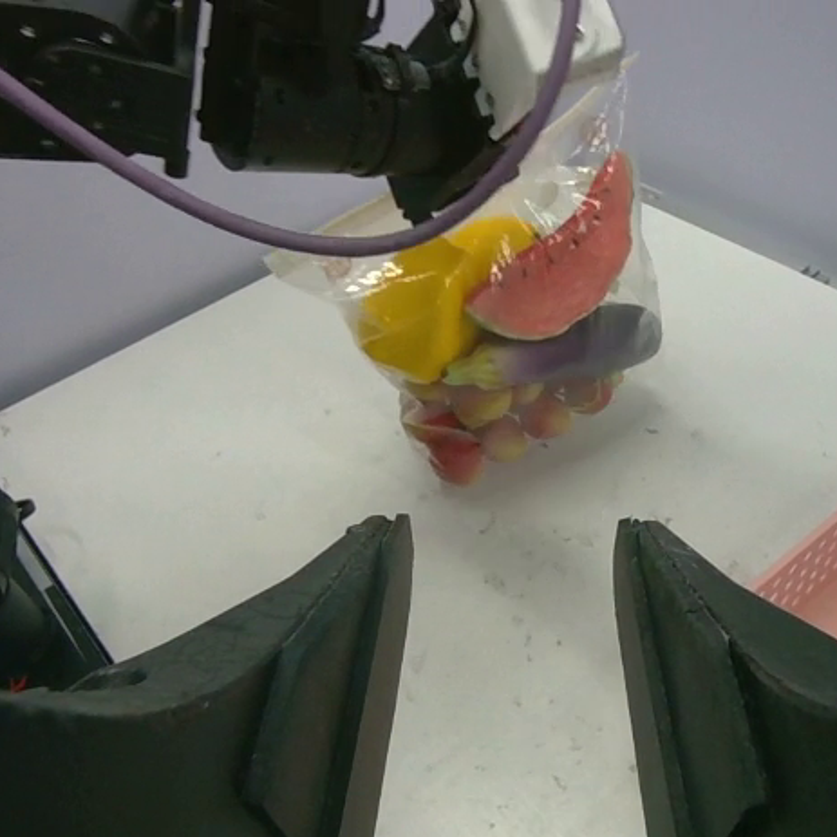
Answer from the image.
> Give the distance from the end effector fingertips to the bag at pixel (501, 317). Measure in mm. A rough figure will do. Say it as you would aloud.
three hundred sixty-eight millimetres
